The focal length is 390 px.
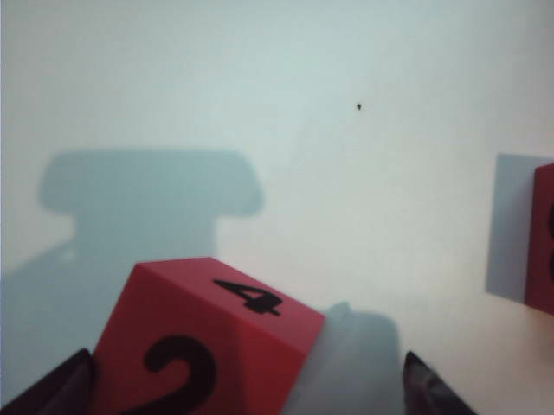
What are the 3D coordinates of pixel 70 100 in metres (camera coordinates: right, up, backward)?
(-0.085, 0.043, -0.158)

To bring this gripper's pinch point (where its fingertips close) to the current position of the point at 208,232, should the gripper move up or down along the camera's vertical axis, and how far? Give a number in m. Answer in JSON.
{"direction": "up", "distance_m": 0.029}

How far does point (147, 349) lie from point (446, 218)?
0.109 meters

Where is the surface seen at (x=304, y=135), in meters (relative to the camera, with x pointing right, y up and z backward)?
(0.008, 0.028, -0.150)

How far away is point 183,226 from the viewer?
6.00 inches

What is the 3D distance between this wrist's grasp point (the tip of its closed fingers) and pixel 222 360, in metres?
0.007

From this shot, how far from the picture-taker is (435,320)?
0.144m

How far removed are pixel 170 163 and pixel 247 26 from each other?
0.061 meters

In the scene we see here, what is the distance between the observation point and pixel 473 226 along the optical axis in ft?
0.473

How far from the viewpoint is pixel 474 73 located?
0.146m

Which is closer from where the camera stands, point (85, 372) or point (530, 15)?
point (85, 372)

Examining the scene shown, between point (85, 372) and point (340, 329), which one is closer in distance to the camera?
point (85, 372)

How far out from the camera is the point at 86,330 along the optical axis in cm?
15.4

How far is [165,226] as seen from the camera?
153 mm

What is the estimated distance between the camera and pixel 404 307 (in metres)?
0.145

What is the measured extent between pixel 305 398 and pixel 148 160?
0.109 m

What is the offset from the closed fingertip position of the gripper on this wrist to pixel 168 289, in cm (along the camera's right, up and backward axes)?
(-2.0, 1.7, -0.5)

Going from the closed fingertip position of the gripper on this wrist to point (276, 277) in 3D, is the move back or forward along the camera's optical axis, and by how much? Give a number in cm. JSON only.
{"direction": "forward", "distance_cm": 5.4}

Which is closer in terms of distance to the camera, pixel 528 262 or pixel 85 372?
pixel 85 372

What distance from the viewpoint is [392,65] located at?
14.8cm

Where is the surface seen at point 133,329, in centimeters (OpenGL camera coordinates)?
(-3.8, -3.1, -9.9)

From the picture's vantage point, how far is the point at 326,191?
14.9 cm

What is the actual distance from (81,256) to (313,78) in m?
0.114

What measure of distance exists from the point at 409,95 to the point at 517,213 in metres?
0.058

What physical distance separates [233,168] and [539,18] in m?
0.127
